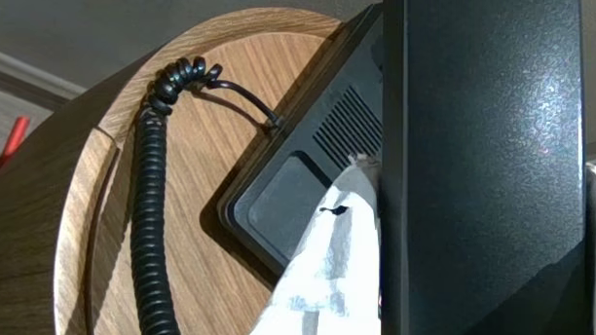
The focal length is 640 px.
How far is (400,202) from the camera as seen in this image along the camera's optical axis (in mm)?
99

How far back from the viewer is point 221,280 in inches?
15.34

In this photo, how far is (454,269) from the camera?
0.317 ft

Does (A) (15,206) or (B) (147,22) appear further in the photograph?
(B) (147,22)

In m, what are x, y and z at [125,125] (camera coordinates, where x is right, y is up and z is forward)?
(-0.091, 0.022, 0.377)

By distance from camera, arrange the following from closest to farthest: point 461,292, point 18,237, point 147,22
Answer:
1. point 461,292
2. point 18,237
3. point 147,22

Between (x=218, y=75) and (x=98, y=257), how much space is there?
133 mm

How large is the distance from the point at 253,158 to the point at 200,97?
4.7 centimetres

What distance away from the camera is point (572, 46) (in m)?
0.101

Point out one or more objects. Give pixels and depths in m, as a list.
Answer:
- phone handset (479, 51): 0.101 m

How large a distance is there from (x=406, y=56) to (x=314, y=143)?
1.041 feet

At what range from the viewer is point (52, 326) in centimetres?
32.7

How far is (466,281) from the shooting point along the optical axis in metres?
0.096

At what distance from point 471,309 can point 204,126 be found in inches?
12.62

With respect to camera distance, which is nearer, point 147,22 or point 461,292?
point 461,292

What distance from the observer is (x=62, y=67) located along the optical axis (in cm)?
79.1

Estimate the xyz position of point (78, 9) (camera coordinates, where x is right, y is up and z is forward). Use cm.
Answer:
(-20.3, 14.9, 67.7)

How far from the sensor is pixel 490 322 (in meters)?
0.095
